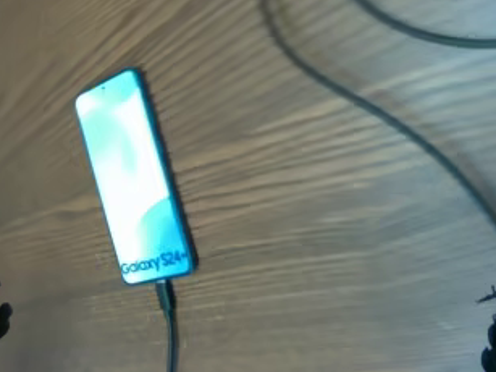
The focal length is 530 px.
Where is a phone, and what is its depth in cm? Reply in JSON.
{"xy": [112, 104], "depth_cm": 41.0}
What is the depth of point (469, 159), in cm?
28.3
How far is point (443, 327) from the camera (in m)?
0.296
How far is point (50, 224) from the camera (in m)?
0.473
